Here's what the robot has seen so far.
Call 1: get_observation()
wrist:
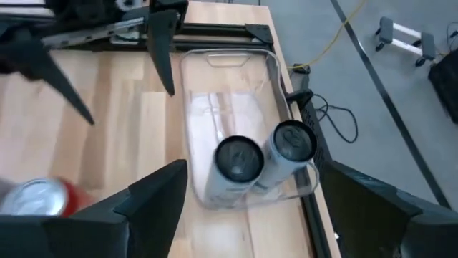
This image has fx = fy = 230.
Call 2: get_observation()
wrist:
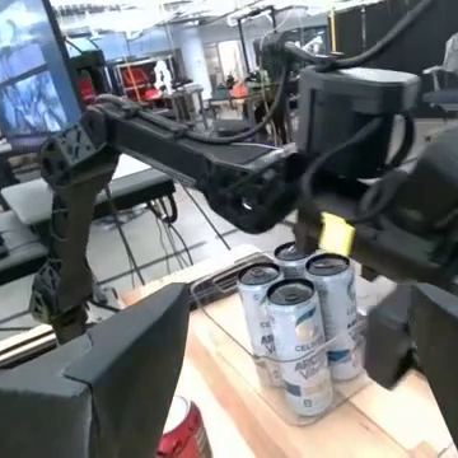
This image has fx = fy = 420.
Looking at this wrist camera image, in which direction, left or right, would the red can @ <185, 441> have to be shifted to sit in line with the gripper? right
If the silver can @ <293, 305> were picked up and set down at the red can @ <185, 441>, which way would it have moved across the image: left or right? left
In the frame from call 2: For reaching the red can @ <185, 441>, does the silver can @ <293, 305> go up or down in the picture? down
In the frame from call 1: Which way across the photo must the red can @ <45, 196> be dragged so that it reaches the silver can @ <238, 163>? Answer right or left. right
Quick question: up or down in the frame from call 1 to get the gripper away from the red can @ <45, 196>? up
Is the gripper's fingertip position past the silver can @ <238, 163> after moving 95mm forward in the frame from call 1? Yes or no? no
